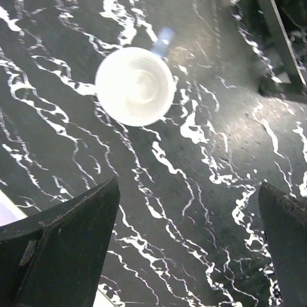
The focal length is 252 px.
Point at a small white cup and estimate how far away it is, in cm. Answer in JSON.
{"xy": [135, 85], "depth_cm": 22.5}
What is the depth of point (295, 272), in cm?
9.4
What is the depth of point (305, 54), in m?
0.316
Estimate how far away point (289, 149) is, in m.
0.355
